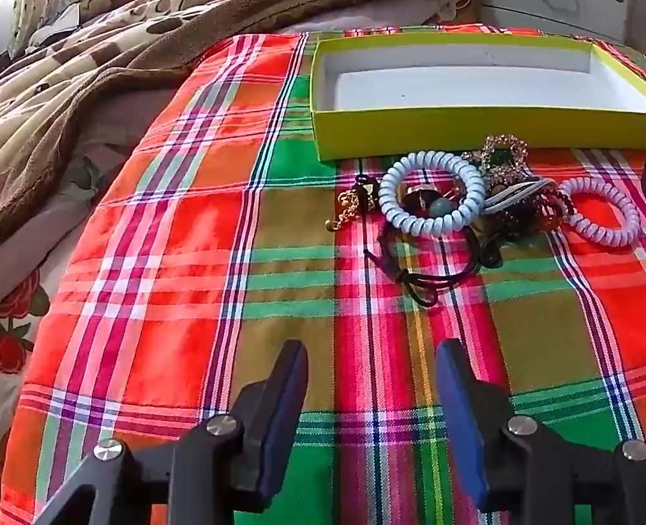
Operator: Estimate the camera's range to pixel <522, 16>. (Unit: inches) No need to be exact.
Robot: approximately 29 inches
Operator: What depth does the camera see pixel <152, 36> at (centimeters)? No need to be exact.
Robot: approximately 68 centimeters
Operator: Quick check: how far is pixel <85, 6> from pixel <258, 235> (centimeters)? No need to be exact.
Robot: approximately 248 centimeters
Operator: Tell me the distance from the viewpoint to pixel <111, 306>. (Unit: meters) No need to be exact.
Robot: approximately 0.18 meters
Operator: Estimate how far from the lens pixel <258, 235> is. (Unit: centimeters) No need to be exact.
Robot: approximately 20 centimeters
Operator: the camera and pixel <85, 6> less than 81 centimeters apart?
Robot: nope
